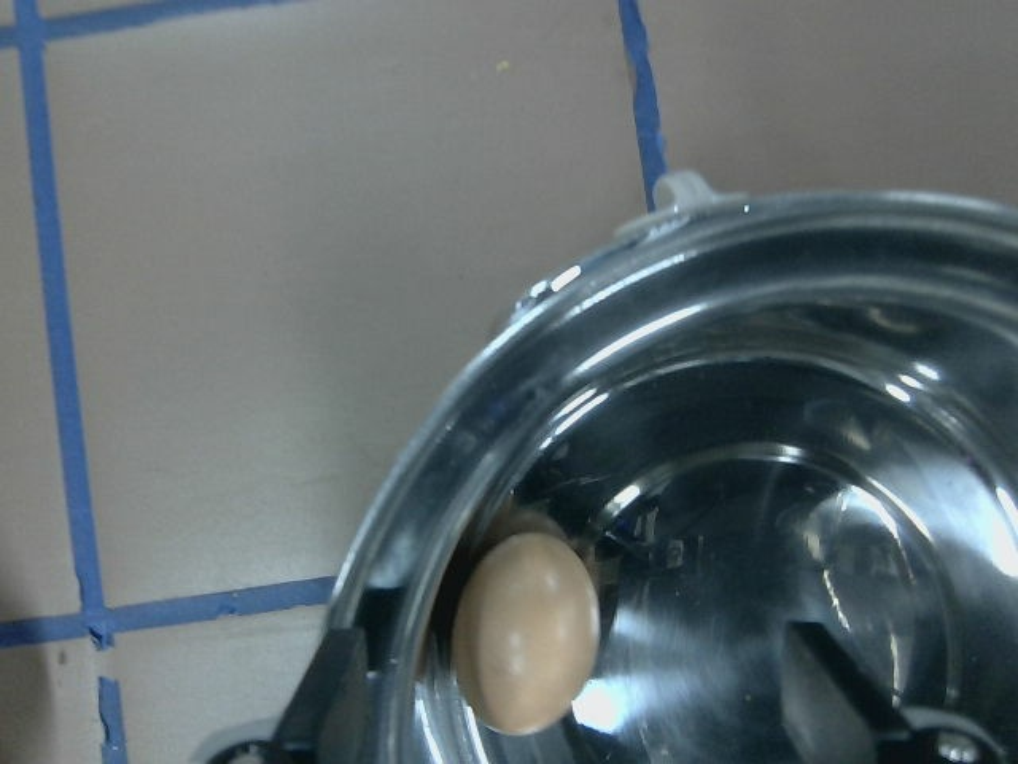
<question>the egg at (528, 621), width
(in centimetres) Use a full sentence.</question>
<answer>In reality, the egg at (528, 621) is 4.2 cm wide.</answer>
